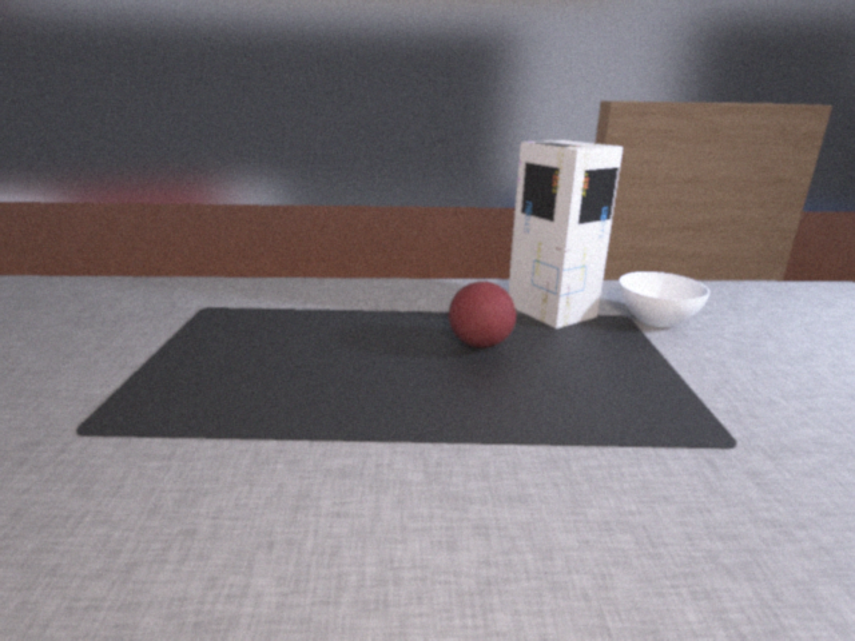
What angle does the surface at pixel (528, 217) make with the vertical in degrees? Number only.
0
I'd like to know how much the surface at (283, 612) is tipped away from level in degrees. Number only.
0
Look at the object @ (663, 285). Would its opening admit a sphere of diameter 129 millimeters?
no
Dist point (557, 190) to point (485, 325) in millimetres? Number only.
163
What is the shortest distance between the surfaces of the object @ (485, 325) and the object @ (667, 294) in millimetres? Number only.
142
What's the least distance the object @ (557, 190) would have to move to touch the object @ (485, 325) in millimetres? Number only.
64
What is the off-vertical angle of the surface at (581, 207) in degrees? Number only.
0
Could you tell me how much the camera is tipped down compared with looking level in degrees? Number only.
23
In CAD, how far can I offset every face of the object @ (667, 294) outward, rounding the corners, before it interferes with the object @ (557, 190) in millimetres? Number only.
21
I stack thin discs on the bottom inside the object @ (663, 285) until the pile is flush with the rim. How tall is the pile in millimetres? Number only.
39
